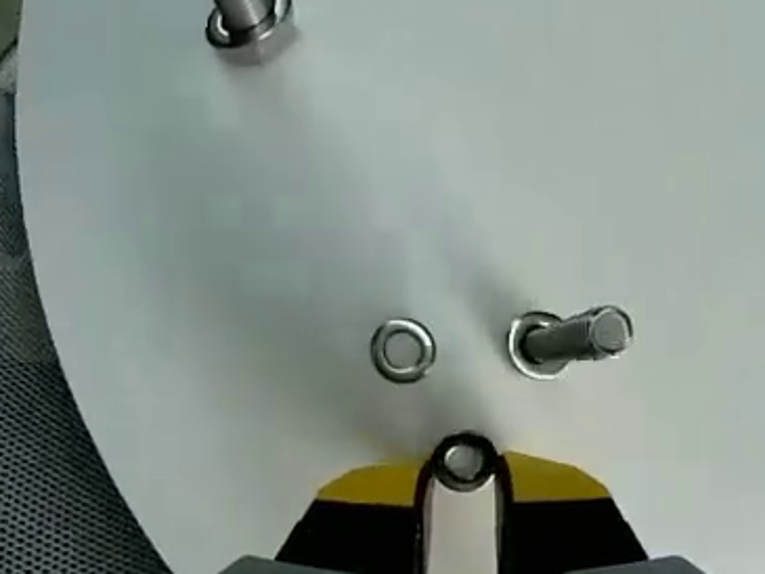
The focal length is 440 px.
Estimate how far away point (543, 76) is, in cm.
15.3
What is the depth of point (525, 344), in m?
0.12
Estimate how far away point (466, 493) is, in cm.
12.0
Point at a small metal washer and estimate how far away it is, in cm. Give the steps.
Position in the image: (401, 325)
Opposite edges: (403, 319), (403, 382)
Apparent span = 382 - 319 = 63 px
Physical span ≈ 1.9 cm
Distance = focal length · physical span / apparent span = 440 · 1.9 / 63 = 13.3 cm
